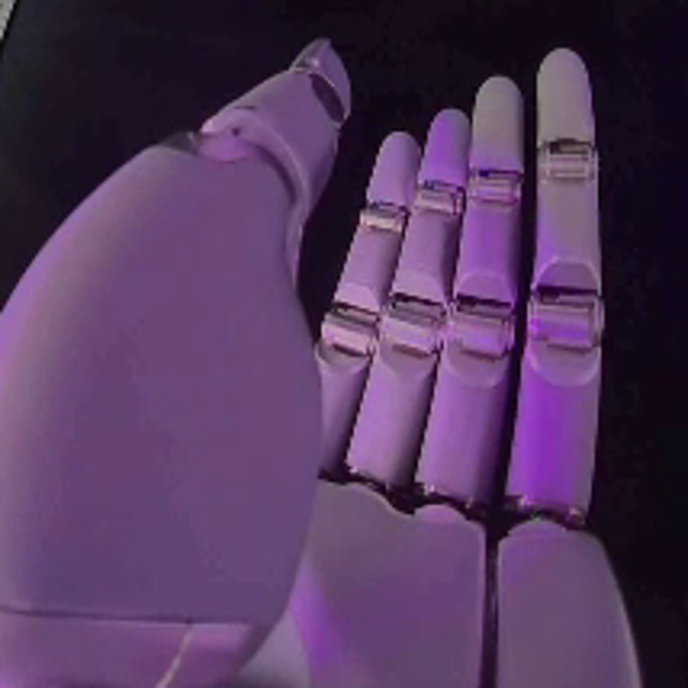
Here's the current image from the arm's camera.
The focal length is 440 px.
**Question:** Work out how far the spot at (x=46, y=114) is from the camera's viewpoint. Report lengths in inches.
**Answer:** 34.1 in, roughly.

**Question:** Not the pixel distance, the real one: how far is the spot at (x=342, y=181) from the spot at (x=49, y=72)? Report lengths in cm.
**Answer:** About 87.4 cm apart.

